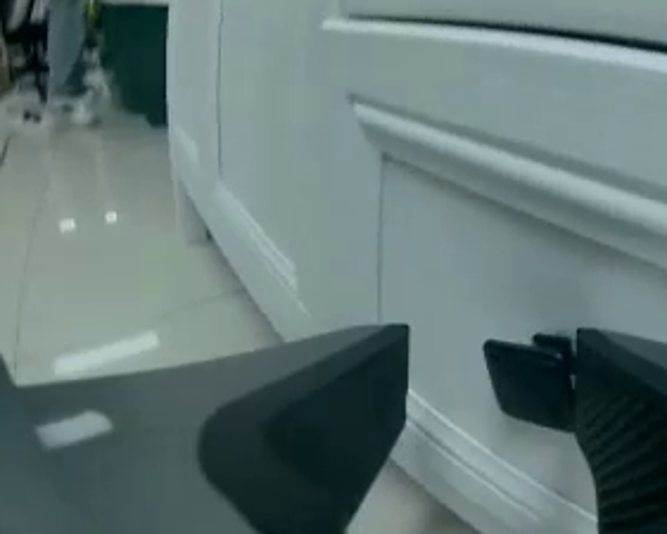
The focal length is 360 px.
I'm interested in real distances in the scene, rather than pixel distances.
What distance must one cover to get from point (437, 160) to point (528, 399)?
0.278ft

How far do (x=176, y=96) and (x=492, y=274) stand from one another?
2.113 ft

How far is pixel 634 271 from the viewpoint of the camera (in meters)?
0.067

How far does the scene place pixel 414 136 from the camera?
11.4 cm

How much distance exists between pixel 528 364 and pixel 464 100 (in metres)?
0.087

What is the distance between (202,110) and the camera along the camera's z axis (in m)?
0.420

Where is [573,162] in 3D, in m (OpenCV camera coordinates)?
(0.055, -0.022, 0.068)

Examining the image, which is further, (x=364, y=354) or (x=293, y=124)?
(x=293, y=124)

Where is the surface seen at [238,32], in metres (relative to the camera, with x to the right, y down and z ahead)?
(-0.091, -0.180, 0.267)

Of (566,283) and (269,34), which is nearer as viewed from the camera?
(566,283)

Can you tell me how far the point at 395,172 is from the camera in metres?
0.136

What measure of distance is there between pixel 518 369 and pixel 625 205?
6.8 cm

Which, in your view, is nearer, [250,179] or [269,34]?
[269,34]

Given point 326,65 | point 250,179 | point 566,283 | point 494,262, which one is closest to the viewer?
point 566,283

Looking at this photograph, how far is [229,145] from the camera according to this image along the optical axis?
1.133 ft

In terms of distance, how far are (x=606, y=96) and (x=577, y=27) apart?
0.70 inches

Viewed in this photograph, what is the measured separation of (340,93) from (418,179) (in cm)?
6.1

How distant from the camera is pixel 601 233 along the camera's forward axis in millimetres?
70

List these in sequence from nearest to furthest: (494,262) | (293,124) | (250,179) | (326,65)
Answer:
(494,262) < (326,65) < (293,124) < (250,179)

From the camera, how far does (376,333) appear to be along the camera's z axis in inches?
3.87

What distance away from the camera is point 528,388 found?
10.7cm

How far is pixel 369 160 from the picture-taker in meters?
0.149

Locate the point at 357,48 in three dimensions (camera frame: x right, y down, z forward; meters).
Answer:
(0.004, -0.086, 0.130)
